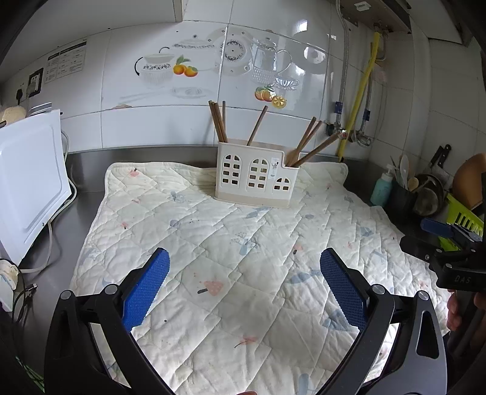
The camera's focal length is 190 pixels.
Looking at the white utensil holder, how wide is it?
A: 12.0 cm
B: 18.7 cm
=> B
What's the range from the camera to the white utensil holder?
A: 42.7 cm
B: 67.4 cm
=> A
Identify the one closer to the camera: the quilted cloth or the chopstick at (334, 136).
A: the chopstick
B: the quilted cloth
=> B
